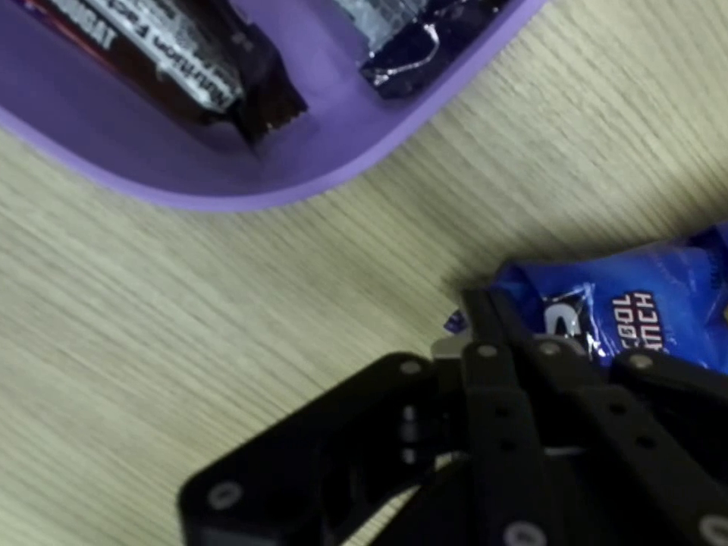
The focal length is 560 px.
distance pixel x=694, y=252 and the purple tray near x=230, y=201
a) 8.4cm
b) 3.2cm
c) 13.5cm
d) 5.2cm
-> c)
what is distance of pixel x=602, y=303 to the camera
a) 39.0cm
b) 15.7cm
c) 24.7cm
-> b)
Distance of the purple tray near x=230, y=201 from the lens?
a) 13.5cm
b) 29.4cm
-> a)
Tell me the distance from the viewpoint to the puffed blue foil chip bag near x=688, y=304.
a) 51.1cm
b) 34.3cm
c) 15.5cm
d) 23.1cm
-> c)
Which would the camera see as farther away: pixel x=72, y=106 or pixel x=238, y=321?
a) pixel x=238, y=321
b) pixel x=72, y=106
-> a)
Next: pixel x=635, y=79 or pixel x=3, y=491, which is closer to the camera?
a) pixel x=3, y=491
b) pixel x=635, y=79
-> b)
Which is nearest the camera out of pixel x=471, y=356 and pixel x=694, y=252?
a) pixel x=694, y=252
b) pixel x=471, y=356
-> b)
